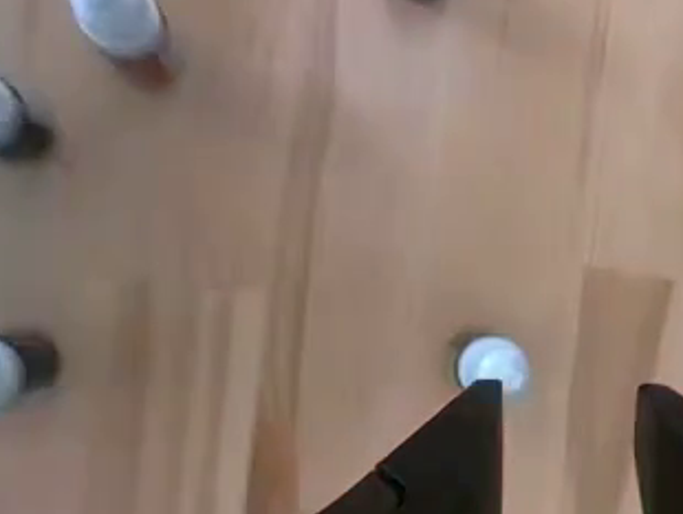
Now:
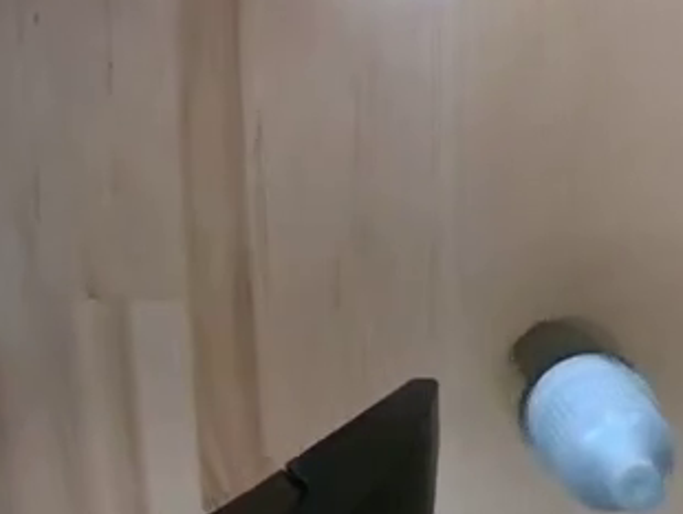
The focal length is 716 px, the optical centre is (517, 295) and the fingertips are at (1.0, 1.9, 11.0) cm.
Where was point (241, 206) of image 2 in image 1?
[308, 245]
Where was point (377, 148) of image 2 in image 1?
[387, 217]
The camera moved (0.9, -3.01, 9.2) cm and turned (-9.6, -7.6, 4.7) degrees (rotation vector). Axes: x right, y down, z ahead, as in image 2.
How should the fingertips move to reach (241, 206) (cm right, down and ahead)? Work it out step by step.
In image 1: (308, 245)
Lens distortion: small
Corrected for the turn = (308, 245) rotated by (9.6, 7.6, -4.7) degrees = (396, 139)
Disparity in x = 396 - 241 = 155 px
Pixels from centre = 396 - 517 = -121 px
Depth = (focal length × move right - pixels from centre × move ahead) / disparity = (716 × 0.9 - (-121) × 9.2) / 155 = (644.4 - (-1113.2)) / 155 = 1757.6 / 155 = 11.3 cm
Right of the camera = (x - centre x) × depth / focal length = (241 - 517) × 11.3 / 716 = -4.4 cm
Down from the camera = (y - centre y) × depth / focal length = (206 - 295) × 11.3 / 716 = -1.4 cm
From the fingertips = (right, down, depth) - fingertips = (-4.4, -1.4, 11.3) - (1.0, 1.9, 11.0) = (-5.4, -3.3, 0.3) cm
Between the fingers? no
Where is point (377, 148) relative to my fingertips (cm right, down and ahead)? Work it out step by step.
In image 1: (387, 217)
Lens distortion: small
Corrected for the turn = (387, 217) rotated by (9.6, 7.6, -4.7) degrees = (470, 102)
Disparity in x = 470 - 377 = 93 px
Pixels from centre = 470 - 517 = -47 px
Depth = (focal length × move right - pixels from centre × move ahead) / disparity = (716 × 0.9 - (-47) × 9.2) / 93 = (644.4 - (-432.4)) / 93 = 1076.8 / 93 = 11.6 cm
Right of the camera = (x - centre x) × depth / focal length = (377 - 517) × 11.6 / 716 = -2.3 cm
Down from the camera = (y - centre y) × depth / focal length = (148 - 295) × 11.6 / 716 = -2.4 cm
From the fingertips = (right, down, depth) - fingertips = (-2.3, -2.4, 11.6) - (1.0, 1.9, 11.0) = (-3.3, -4.3, 0.6) cm
Between the fingers? no
